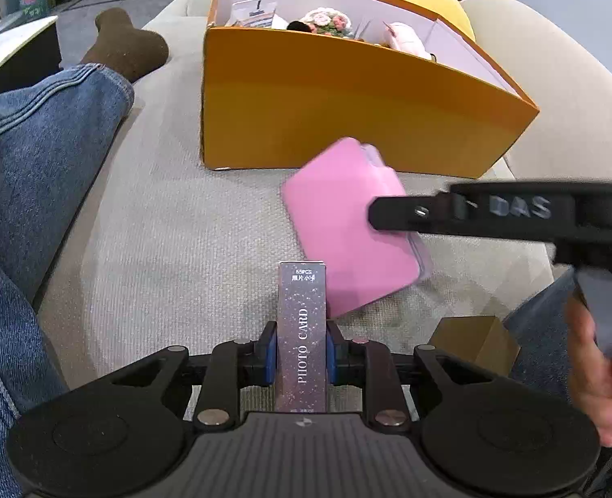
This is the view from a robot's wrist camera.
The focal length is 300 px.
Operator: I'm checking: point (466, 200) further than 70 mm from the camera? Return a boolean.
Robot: true
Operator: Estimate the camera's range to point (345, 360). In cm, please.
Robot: Close to 9.9 cm.
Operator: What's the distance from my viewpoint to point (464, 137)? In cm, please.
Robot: The depth is 22.6 cm.
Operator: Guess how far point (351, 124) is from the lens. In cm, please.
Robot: 20.0 cm.
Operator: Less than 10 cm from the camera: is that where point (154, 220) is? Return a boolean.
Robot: false
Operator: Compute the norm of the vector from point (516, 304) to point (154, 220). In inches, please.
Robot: About 13.4 in.
